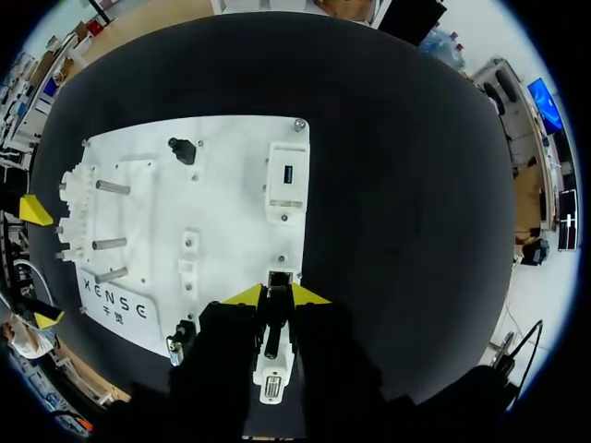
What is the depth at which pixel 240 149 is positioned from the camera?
6.05 inches

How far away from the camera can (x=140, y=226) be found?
0.481 ft

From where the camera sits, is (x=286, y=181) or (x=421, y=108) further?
(x=421, y=108)

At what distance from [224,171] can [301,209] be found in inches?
2.82

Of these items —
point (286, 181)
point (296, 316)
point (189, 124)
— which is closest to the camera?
point (296, 316)

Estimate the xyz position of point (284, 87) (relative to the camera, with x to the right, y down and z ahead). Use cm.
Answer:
(0.0, -12.8, 16.3)

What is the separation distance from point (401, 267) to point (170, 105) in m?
0.291

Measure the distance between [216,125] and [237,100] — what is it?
0.036m

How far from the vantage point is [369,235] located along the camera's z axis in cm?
16.1

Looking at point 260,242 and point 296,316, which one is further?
point 260,242

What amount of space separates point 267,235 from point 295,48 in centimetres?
21.3

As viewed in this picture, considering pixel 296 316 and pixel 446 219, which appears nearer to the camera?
pixel 296 316

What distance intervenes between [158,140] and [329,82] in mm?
182

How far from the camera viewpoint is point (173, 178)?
0.151 meters

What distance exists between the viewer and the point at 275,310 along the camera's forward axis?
9.1cm

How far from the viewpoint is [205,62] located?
0.529ft

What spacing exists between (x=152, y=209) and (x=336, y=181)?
0.167 m

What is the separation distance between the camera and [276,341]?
78 mm

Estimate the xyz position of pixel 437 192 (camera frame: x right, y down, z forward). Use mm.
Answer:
(164, -26, 163)

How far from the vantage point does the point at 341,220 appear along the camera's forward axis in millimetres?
161

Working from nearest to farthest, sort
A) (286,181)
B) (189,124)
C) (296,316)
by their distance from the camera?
(296,316), (286,181), (189,124)

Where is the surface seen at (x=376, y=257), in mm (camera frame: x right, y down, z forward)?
(82, 38, 161)

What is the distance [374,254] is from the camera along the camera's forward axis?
161 millimetres
